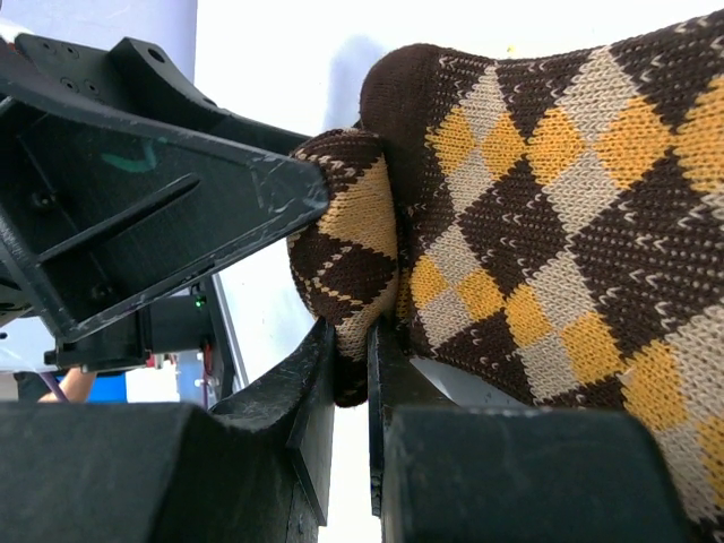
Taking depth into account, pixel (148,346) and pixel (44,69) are 35.0 centimetres apart.
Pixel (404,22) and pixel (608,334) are 11.9 centimetres apart.
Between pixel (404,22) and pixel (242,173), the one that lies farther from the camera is pixel (404,22).
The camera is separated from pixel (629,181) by 7.4 centimetres.
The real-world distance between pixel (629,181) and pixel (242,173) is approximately 8.8 centimetres.
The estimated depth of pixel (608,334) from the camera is 7.7 centimetres.
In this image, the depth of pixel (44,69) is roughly 15.2 centimetres.
